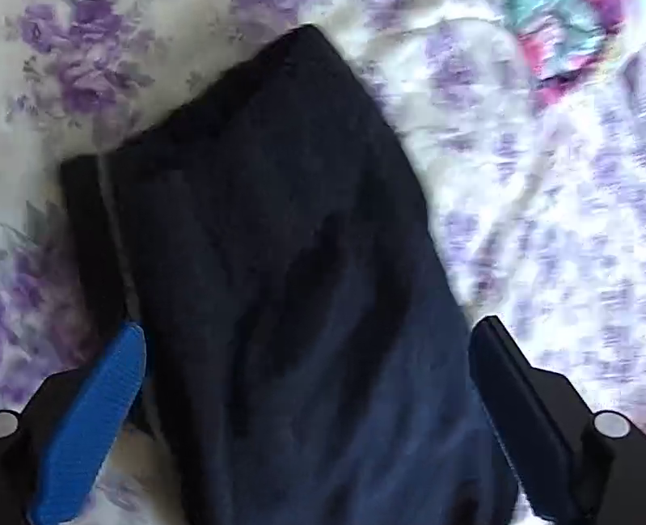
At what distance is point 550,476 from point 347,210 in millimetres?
131

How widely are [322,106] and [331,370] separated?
0.333 ft

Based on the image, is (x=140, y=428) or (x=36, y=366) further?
(x=140, y=428)

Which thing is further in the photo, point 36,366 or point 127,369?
point 36,366

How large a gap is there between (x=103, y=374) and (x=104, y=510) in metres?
0.085

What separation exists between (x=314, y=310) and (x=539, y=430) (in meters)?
0.112

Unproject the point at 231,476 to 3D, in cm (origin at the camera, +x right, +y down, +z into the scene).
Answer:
(-3.1, 7.7, 16.3)

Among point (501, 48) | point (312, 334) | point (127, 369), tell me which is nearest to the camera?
point (127, 369)

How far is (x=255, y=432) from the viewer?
0.167 m

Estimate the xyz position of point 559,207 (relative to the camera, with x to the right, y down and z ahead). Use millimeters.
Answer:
(260, -54, 503)

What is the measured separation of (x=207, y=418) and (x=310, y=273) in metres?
0.064

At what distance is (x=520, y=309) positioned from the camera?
1.389 feet

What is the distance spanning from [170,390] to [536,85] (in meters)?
0.413

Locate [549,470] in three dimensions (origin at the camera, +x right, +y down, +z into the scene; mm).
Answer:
(38, 36, 72)

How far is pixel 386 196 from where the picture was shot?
0.195 metres

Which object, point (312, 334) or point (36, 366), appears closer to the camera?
point (36, 366)

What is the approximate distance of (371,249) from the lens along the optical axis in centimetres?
19.8

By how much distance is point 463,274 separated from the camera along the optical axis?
327mm

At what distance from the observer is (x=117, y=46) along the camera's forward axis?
14.2 cm

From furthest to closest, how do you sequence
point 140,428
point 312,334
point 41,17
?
point 312,334 > point 140,428 > point 41,17

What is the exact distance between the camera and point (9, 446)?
0.065 meters

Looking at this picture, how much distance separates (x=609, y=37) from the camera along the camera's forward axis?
353 mm

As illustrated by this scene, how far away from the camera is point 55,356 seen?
133 mm
